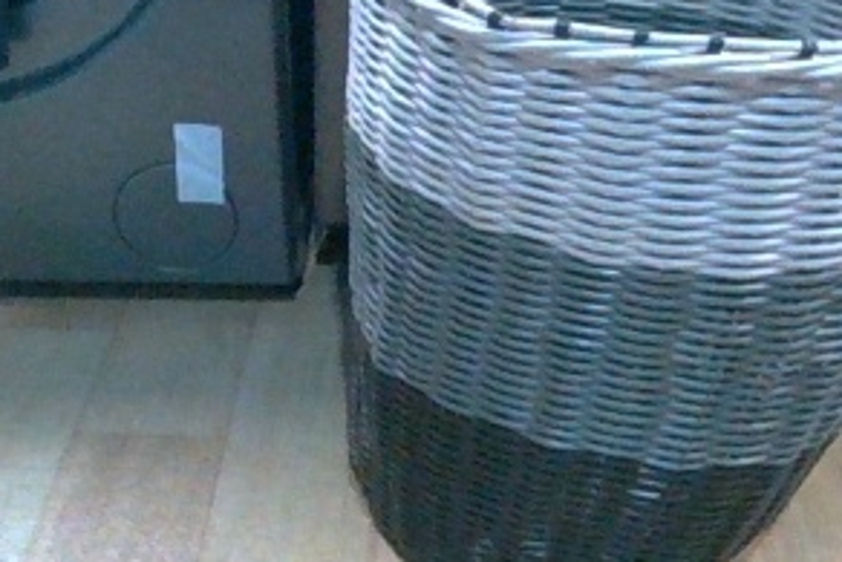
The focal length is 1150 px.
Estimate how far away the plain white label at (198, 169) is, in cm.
97.3
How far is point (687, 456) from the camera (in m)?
0.66
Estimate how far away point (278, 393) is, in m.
0.97
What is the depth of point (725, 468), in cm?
66.6
